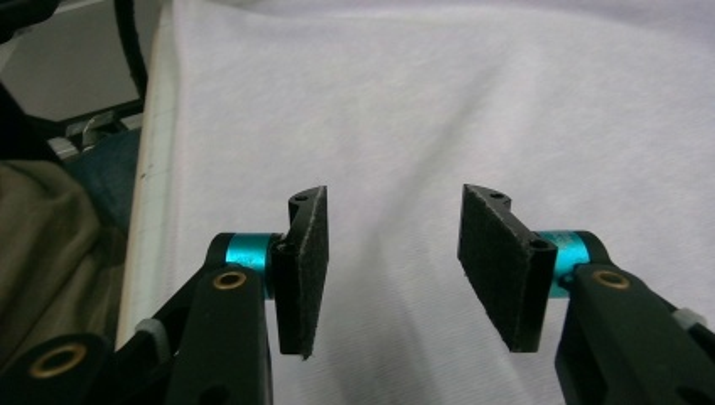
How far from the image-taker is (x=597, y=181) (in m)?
0.15

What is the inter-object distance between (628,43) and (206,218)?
25.0cm

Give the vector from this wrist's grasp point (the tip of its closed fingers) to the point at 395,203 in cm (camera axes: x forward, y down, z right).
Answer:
(5.1, -0.8, 0.9)

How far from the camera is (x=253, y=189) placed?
0.18m

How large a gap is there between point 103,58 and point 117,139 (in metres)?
1.56

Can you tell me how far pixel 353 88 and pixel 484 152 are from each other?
0.09 meters

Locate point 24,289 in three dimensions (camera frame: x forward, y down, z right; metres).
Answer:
(0.234, 0.055, -0.213)

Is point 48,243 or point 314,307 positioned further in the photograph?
point 48,243

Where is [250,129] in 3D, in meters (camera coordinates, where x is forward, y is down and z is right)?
(0.213, -0.043, -0.062)

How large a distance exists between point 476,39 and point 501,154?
10.4 cm

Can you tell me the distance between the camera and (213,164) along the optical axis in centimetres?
20.0

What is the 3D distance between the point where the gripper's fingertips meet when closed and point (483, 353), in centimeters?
5.3

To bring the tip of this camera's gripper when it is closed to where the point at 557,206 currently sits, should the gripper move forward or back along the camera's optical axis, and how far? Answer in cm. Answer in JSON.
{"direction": "forward", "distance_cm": 3.6}

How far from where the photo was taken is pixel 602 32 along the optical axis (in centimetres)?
21.7

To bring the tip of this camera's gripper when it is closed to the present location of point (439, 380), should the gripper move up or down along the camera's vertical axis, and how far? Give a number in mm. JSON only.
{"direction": "down", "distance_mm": 48}

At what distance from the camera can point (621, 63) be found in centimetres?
19.7

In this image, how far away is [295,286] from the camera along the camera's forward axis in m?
0.07

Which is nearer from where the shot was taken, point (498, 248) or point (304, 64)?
point (498, 248)

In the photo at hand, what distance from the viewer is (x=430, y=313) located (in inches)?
5.12

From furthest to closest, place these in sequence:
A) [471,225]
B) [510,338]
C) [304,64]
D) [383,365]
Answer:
1. [304,64]
2. [383,365]
3. [471,225]
4. [510,338]

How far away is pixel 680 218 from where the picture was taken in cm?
13.7

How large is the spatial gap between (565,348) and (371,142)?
0.14m

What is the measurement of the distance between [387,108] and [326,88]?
1.81 inches

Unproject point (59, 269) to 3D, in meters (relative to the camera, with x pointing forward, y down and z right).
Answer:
(0.253, 0.046, -0.207)

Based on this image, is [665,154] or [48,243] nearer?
[665,154]

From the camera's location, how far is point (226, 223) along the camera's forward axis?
172mm

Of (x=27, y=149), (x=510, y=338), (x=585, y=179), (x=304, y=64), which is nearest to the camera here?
(x=510, y=338)
